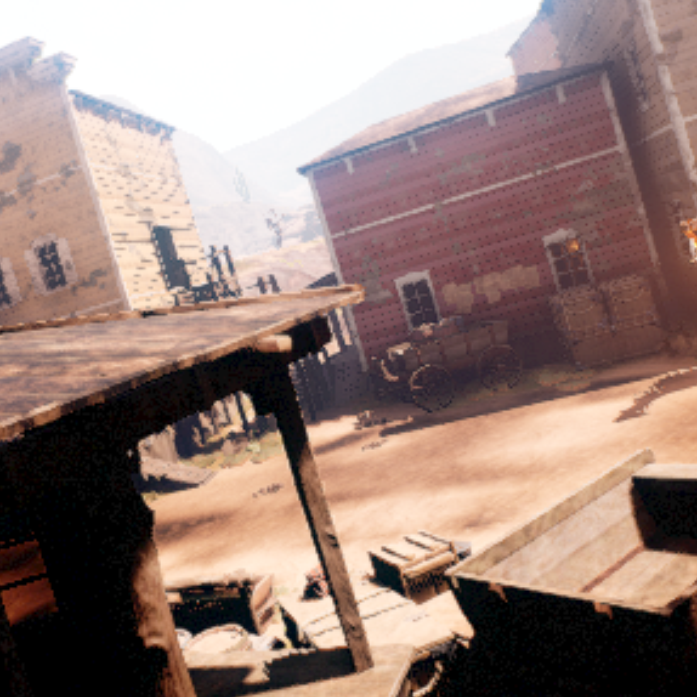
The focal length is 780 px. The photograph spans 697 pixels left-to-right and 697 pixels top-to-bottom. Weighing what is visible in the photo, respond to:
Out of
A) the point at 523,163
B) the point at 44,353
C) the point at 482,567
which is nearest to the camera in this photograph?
the point at 44,353

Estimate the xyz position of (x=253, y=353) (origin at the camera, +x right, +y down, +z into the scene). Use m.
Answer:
(-0.55, 0.02, 4.32)

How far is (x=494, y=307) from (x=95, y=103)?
43.5 ft

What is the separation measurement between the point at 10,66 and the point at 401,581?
64.7 ft

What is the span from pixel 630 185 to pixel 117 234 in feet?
45.7

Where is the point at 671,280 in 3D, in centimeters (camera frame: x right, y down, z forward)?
(867, -193, 2311)

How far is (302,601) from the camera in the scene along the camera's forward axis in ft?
26.3

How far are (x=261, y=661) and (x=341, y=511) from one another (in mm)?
7230

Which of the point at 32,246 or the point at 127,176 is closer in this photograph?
the point at 32,246

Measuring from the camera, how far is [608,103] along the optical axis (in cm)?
2112

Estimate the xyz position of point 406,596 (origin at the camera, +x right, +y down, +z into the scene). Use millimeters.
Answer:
(508, 2378, 7770)

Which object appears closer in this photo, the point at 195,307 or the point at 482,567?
the point at 195,307

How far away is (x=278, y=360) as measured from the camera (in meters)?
4.28

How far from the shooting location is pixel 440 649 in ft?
21.8

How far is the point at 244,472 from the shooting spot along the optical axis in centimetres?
1871

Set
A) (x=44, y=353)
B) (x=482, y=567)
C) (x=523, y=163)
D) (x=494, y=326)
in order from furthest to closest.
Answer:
(x=523, y=163)
(x=494, y=326)
(x=482, y=567)
(x=44, y=353)

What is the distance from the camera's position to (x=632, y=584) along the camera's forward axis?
6530 millimetres

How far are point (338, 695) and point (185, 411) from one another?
2900 mm

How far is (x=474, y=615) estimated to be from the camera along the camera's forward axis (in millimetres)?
5852

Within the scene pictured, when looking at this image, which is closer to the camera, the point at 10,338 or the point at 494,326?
the point at 10,338

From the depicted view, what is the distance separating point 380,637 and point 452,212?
16.6 metres

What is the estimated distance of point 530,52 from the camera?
43455mm

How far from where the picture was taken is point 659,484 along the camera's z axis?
7103mm
